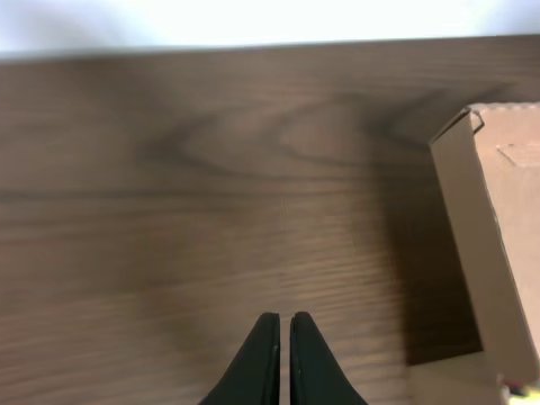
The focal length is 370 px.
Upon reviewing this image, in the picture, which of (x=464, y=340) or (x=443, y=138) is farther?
(x=464, y=340)

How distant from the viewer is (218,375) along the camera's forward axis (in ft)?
0.839

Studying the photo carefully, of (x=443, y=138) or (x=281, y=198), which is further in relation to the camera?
(x=281, y=198)

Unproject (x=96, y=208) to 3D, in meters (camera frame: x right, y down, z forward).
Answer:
(-0.132, 0.005, 0.283)

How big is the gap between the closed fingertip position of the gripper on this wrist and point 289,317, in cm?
18.9

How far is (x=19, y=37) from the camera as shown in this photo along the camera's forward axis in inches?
12.18

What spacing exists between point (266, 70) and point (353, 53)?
98 mm

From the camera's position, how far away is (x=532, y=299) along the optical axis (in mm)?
195

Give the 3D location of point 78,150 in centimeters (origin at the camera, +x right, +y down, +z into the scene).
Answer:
(-15.3, -4.2, 29.7)

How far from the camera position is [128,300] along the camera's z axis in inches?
10.39

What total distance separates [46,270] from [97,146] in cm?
10.2

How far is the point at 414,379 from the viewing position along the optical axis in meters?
0.272

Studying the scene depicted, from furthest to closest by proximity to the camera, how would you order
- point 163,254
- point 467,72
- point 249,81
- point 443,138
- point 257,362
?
point 467,72
point 249,81
point 163,254
point 443,138
point 257,362

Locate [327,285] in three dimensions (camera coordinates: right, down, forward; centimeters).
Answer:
(4.6, 6.6, 28.9)

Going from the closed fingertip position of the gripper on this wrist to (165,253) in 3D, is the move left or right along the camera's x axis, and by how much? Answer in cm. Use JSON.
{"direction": "left", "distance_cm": 8.1}

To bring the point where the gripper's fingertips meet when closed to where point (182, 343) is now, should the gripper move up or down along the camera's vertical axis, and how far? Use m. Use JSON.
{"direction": "down", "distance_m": 0.066}

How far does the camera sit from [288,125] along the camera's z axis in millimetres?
334

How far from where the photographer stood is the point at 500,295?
197 millimetres

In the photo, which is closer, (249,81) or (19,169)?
(19,169)

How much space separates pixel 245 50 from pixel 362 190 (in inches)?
6.97

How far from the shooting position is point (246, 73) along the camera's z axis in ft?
1.137

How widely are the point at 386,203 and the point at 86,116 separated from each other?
26.6cm

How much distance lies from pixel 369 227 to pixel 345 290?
0.059 m

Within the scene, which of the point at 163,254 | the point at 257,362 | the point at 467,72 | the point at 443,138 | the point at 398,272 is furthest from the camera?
the point at 467,72

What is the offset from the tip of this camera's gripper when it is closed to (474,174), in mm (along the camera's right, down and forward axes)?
(115, -50, 111)

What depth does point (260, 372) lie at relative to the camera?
64mm

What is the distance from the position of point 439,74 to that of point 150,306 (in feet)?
1.183
